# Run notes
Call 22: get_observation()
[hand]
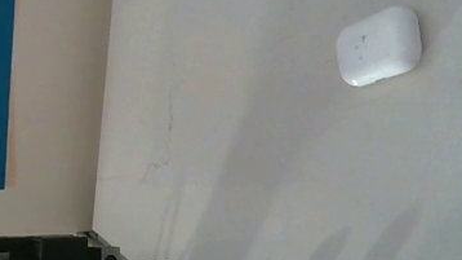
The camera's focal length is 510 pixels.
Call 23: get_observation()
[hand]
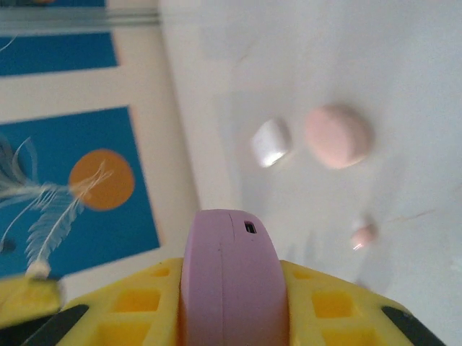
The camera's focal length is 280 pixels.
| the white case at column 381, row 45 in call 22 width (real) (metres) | 0.056 |
